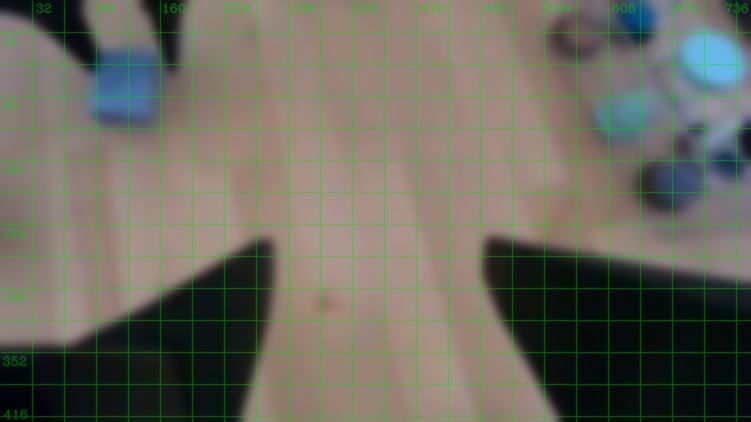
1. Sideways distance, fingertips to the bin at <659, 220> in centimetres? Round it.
26 cm to the right, roughly.
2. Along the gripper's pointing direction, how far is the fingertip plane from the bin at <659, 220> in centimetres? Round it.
23 cm forward.
